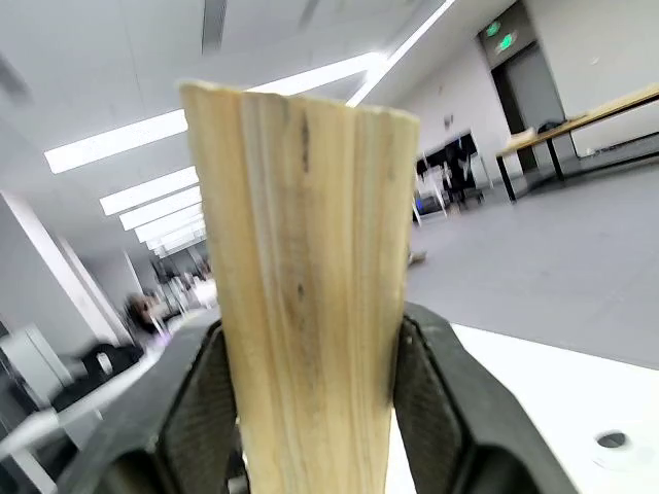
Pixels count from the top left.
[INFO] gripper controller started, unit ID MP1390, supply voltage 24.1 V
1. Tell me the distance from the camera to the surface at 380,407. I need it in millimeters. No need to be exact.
83 millimeters
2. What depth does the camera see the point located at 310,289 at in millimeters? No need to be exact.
68 millimeters
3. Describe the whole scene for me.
A dark gripper holds a pale, grained piece of wood upright in front of the camera. Behind it is a bright, tilted view of a large indoor room with strip lights on the ceiling, a white surface below and a grey floor. A long table stands near a doorway on the right, and there is clutter along the left.
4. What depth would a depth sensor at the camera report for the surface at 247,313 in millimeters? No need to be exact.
70 millimeters
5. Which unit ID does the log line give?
MP1390
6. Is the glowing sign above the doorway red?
No, it's green.
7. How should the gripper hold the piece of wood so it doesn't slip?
Keep a jaw pressed firmly and evenly against each side of the wood.
